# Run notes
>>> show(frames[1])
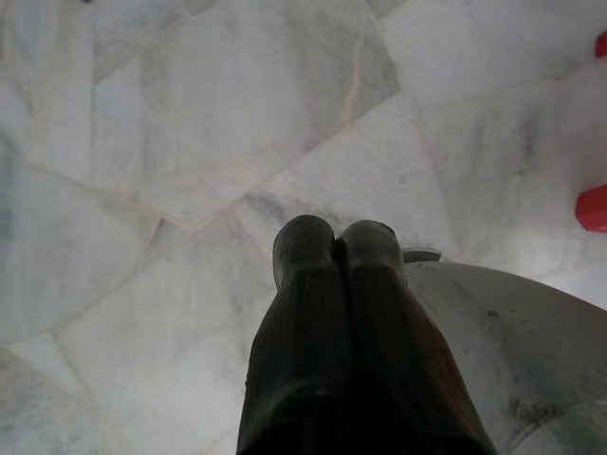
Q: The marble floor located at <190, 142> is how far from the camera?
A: Estimated at 68.0 cm.
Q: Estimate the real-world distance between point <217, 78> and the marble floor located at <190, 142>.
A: Just about 12.4 cm.
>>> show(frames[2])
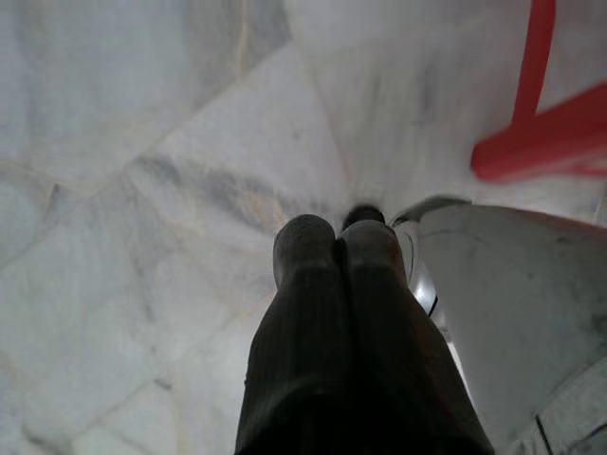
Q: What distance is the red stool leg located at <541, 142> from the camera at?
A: The depth is 46.0 cm.
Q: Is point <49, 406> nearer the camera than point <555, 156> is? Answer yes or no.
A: no
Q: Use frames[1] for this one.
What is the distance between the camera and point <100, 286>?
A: The depth is 67.7 cm.
